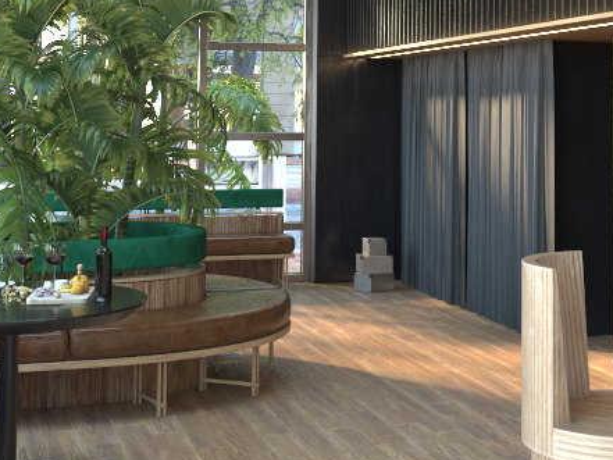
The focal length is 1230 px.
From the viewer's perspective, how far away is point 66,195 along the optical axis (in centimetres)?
706

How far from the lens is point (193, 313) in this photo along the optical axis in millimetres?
6618

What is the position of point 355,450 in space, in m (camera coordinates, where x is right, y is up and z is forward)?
(0.23, -0.98, 5.75)

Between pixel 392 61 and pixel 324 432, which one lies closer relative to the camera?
pixel 324 432

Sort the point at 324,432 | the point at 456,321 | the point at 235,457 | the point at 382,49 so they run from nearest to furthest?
the point at 235,457 → the point at 324,432 → the point at 456,321 → the point at 382,49

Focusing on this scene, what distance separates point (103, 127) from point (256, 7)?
426cm

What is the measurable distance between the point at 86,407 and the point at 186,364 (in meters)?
0.63

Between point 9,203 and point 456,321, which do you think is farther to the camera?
point 456,321

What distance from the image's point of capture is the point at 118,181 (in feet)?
36.0

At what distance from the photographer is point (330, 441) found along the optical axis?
5.92m

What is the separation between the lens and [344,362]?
7741mm

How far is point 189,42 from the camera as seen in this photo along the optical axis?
1100 centimetres

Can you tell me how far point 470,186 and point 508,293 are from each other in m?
1.04

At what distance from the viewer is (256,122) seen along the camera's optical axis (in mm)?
11215

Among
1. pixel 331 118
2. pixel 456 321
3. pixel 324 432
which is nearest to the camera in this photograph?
pixel 324 432

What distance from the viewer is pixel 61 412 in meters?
6.55

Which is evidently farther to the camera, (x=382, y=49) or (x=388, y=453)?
(x=382, y=49)

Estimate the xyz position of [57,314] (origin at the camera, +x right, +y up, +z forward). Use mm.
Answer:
(-928, -307, 4824)

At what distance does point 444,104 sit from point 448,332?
2.15m

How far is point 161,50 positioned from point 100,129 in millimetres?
809

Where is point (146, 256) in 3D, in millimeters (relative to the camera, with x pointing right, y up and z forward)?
(-845, -129, 6755)

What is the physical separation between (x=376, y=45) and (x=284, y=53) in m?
1.19

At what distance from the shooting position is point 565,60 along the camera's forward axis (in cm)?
832
